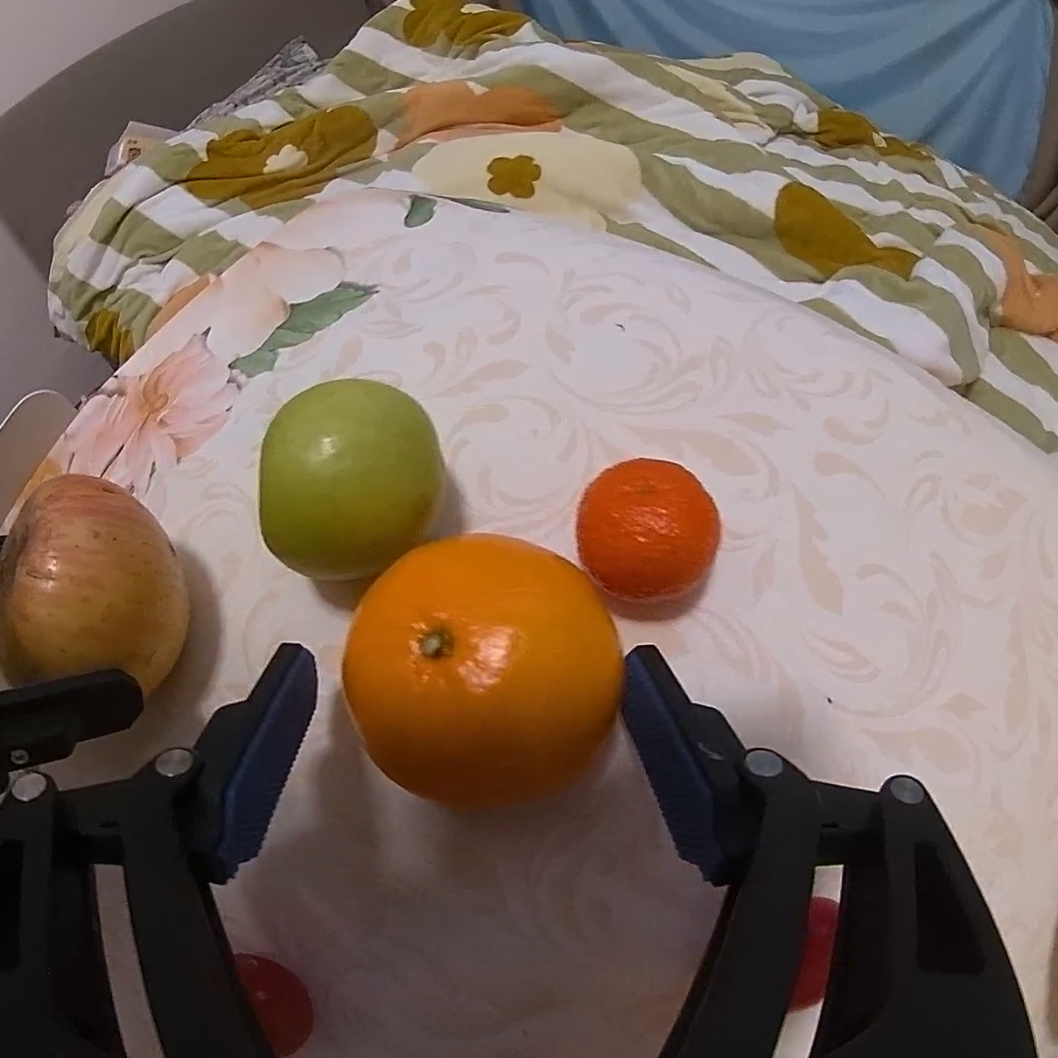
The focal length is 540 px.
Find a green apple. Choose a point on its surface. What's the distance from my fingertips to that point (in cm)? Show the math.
Where the fingertips would meet: at (468, 667), depth ≈ 12.9 cm
Green apple: at (349, 455), depth ≈ 11.9 cm
Forward = object depth - fingertip depth = 11.9 - 12.9 = -1.0 cm
Right of the fingertips ≈ -2.7 cm
Down from the fingertips ≈ -5.1 cm
Distance = sqrt(forward^2 + right^2 + down^2) = sqrt((-1.0)^2 + (-2.7)^2 + (-5.1)^2) = 5.9 cm
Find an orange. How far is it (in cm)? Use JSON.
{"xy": [480, 661], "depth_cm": 8.9}
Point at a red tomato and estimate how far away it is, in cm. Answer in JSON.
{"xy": [825, 909], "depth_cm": 7.4}
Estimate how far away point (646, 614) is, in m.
0.13
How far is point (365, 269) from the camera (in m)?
0.23
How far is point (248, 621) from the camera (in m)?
0.15
